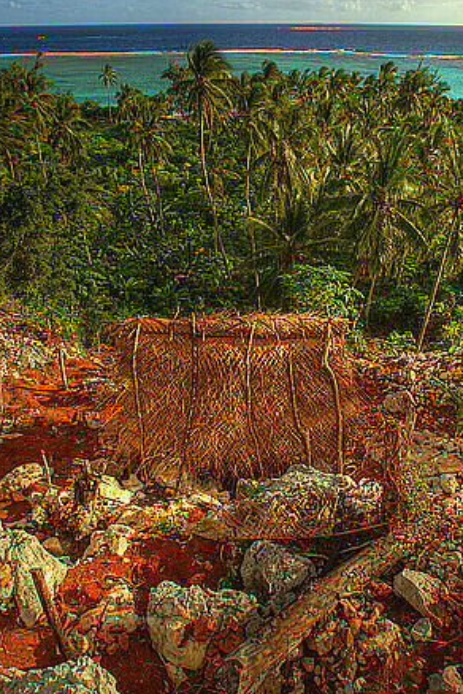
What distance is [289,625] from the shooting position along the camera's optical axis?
468 cm

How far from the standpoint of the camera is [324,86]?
5444 centimetres

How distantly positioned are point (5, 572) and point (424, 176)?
2406 centimetres

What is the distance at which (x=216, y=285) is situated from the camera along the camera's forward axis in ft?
91.4

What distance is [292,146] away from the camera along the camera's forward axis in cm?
2483

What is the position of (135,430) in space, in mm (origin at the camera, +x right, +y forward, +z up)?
(-1390, 7663, -1197)

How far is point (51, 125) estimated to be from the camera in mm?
44583

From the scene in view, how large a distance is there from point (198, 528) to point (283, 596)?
1.38 meters

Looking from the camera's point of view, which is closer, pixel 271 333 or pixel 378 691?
pixel 378 691

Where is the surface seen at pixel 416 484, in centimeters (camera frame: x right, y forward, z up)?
(214, 599, -158)

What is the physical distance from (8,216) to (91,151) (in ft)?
109

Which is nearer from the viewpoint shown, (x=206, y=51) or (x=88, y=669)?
(x=88, y=669)

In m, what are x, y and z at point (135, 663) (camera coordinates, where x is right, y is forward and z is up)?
(-0.88, 4.97, -2.91)

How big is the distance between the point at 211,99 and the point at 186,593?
2582 centimetres

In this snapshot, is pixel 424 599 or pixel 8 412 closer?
pixel 424 599

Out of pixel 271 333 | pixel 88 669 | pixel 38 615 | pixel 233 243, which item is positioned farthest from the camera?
pixel 233 243

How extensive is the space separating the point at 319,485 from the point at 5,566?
11.5ft

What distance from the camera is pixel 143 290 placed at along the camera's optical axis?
2857 cm

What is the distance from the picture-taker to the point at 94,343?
59.6ft

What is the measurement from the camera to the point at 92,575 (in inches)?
229

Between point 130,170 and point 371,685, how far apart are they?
48.3 m

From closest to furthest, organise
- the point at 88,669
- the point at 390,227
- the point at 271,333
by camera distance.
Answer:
the point at 88,669
the point at 271,333
the point at 390,227

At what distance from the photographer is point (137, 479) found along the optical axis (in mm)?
7427
